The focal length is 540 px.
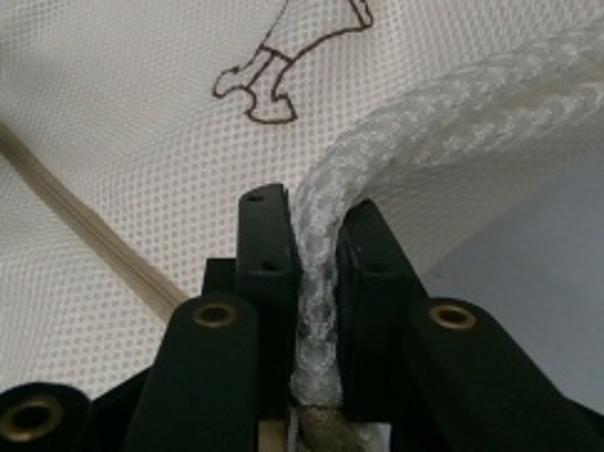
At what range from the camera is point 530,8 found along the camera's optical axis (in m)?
0.20

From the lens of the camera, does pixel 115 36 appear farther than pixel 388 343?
Yes

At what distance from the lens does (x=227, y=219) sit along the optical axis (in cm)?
21.5

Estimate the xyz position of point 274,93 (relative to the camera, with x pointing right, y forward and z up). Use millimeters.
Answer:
(-12, 228, 56)

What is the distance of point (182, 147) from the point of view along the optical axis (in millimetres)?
227

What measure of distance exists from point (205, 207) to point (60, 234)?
0.07 metres

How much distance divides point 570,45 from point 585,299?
10.2cm

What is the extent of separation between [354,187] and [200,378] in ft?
0.17

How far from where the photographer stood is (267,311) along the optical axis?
0.266 feet

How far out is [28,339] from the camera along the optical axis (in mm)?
224

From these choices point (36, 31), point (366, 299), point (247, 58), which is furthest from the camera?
point (36, 31)

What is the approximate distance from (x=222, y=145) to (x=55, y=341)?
0.355ft

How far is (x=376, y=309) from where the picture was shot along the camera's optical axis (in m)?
0.08

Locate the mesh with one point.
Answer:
[503, 88]

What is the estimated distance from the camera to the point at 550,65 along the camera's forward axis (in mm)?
108

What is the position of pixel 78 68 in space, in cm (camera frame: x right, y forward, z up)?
(-12.1, 28.0, 8.5)

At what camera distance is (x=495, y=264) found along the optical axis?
191mm

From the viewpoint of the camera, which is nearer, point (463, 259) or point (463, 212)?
point (463, 212)
